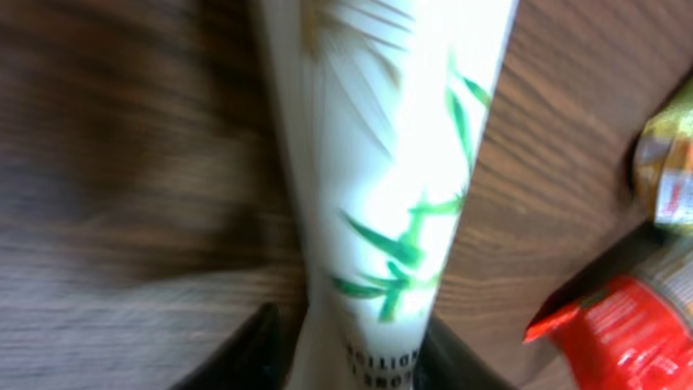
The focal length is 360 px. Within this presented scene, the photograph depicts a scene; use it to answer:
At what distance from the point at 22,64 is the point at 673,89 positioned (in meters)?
0.295

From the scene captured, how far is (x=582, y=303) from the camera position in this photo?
0.203 meters

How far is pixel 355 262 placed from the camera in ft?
0.220

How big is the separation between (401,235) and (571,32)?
0.454 ft

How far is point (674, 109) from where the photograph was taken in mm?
187

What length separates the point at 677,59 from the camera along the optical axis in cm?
19.9

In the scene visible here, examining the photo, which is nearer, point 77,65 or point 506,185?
point 77,65

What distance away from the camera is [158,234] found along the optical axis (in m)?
0.092

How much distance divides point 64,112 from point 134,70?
0.055ft

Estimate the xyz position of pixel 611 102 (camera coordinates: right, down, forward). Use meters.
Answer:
(0.134, -0.047, 0.180)

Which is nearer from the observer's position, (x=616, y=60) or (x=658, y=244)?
(x=616, y=60)

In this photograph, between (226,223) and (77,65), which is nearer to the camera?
(77,65)

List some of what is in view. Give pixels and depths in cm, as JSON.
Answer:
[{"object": "white tube", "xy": [390, 162], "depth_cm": 6.3}]

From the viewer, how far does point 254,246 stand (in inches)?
4.24

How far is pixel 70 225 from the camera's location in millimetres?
82

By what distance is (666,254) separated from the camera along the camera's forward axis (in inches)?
8.33

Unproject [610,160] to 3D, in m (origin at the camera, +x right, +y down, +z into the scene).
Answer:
(0.148, -0.019, 0.200)

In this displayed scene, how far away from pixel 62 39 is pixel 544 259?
224 millimetres
